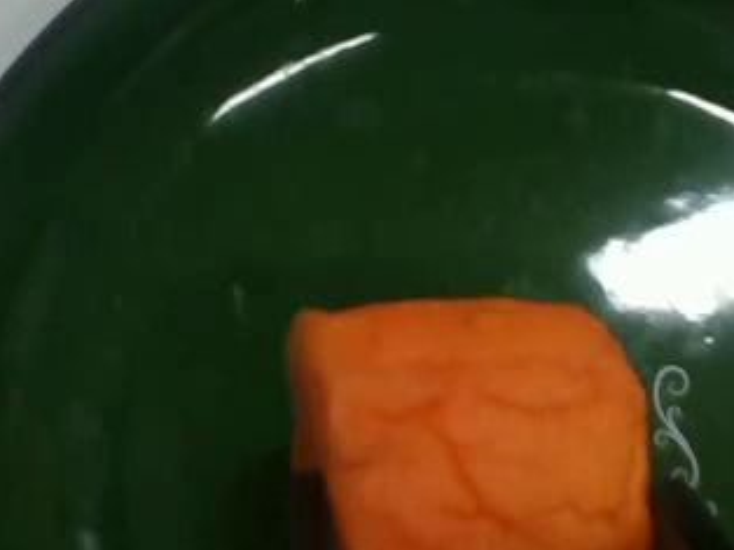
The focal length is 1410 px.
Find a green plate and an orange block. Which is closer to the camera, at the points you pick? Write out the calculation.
Green plate: at (113, 319), depth ~ 25.9 cm
Orange block: at (475, 487), depth ~ 17.8 cm
Compare the depths: 17.8 < 25.9
Closer: orange block
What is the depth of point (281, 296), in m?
0.26
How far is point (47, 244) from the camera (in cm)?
25.7
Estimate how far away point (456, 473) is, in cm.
17.9
